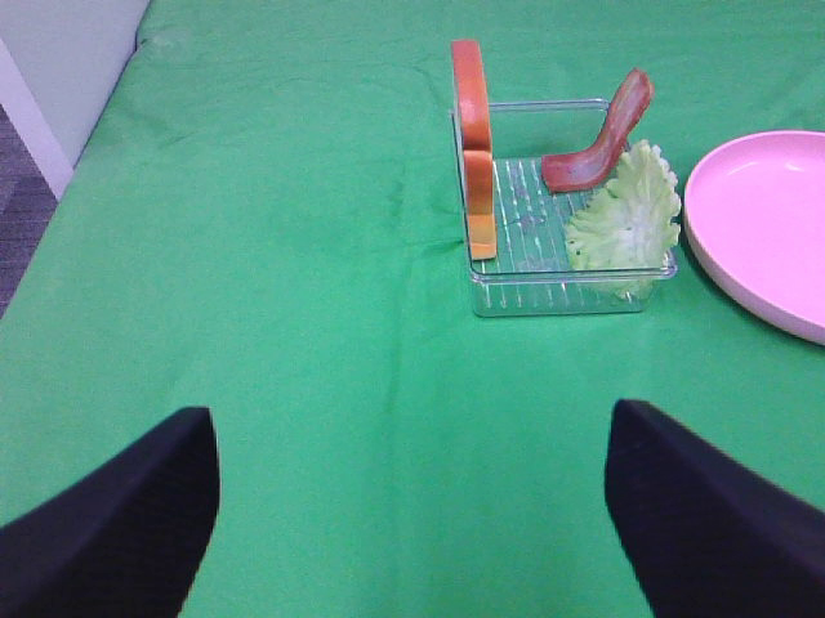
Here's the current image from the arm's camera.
To reach the upright bread slice, the hand has to go right.
In the wrist view, the vertical jog that puts the tool tip in line with the upright bread slice is 0.4 cm up.
In this image, the depth of the upright bread slice is roughly 40.2 cm.
